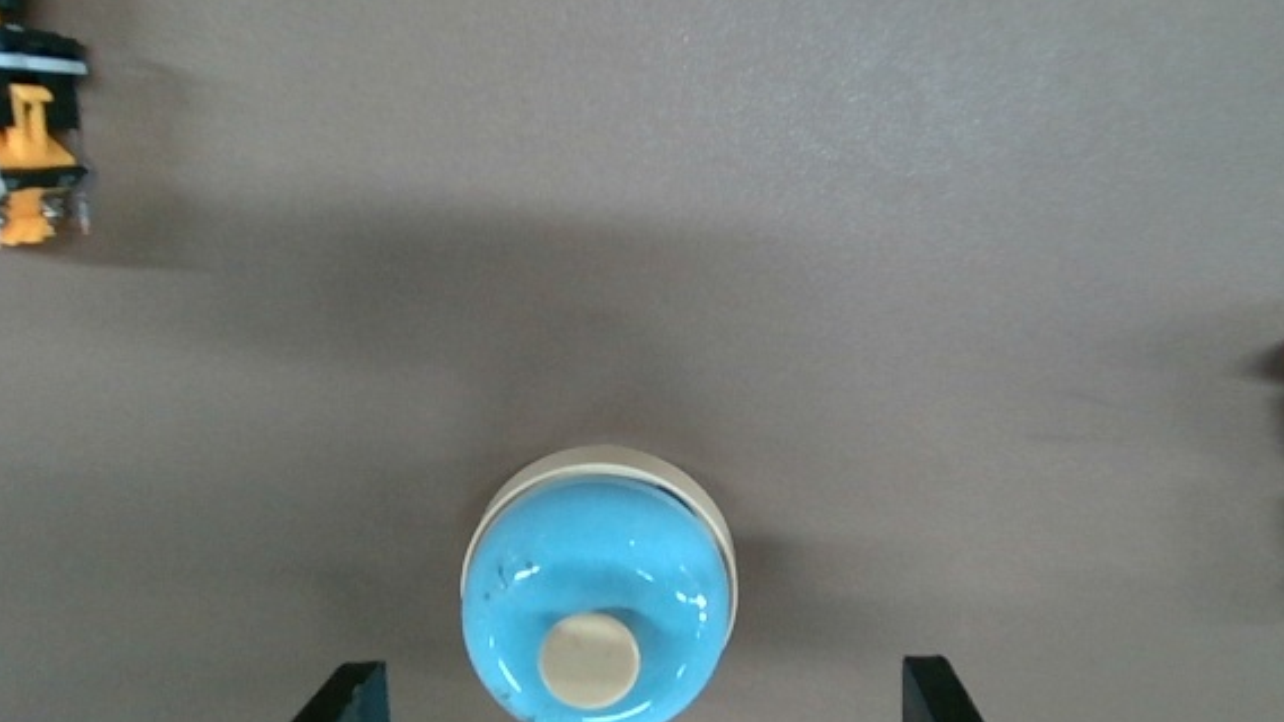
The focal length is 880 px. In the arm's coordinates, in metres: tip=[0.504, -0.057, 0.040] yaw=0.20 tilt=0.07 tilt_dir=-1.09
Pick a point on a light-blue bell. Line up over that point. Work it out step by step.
Light-blue bell: pixel (599, 574)
Spot straight below the gripper: (646, 652)
Offset right in the image ≈ -0.009 m
Offset up in the image ≈ 0.014 m
Image right, in the arm's axes = (cos(yaw), sin(yaw)) = (cos(0.20), sin(0.20)) = (0.980, 0.199)
Image up, in the arm's axes = (-sin(yaw), cos(yaw)) = (-0.199, 0.980)
Move = offset right · image right + offset up · image up = -0.009 · (0.980, 0.199) + 0.014 · (-0.199, 0.980) = (-0.012, 0.012) m
New position = tip + move = (0.504, -0.057) + (-0.012, 0.012) = (0.492, -0.045) m
Length of the move = √((-0.012)² + 0.012²) = 0.017 m
Lined up already (within 0.02 m)? 0.017 < 0.02, so yes
